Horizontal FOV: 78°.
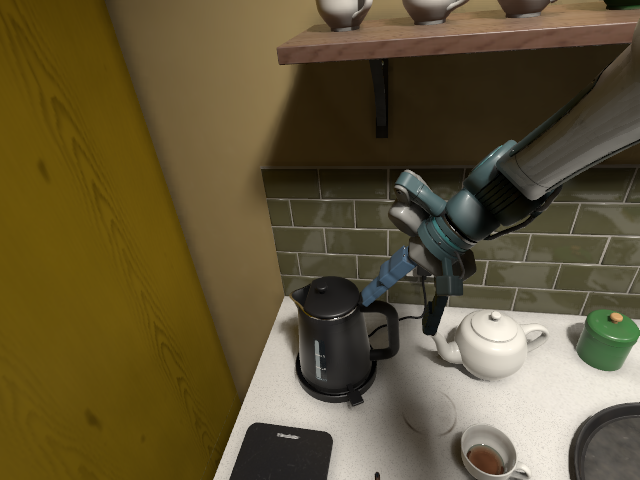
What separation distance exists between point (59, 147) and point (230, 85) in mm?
329

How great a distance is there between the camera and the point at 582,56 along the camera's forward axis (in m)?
0.652

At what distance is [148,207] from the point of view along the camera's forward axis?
893mm

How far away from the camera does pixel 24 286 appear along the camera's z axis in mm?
606

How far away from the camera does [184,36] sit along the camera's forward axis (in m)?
0.756

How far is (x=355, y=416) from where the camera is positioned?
0.782m

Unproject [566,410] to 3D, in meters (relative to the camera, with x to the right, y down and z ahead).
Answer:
(0.473, 0.327, 0.753)

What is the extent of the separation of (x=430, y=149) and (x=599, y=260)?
0.450m

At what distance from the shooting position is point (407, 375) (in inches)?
33.43

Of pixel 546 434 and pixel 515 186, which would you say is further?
pixel 546 434

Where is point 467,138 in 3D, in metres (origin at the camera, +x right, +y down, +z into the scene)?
(0.286, -0.197, 0.762)

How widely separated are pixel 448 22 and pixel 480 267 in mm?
554

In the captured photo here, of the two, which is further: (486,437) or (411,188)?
(486,437)

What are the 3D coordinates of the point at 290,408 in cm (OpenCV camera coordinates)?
(-6.1, 34.7, 80.9)

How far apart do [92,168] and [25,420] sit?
0.433m

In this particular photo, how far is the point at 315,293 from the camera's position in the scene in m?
0.762

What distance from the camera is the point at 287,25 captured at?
71.1cm

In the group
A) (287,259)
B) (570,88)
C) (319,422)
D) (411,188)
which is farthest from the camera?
(287,259)

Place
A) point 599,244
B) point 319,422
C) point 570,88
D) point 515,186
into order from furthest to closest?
point 599,244
point 319,422
point 570,88
point 515,186

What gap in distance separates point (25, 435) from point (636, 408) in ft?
3.455

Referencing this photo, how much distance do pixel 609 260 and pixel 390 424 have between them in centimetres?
58.4

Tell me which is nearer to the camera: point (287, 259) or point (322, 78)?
point (322, 78)

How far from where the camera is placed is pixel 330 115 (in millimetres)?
788
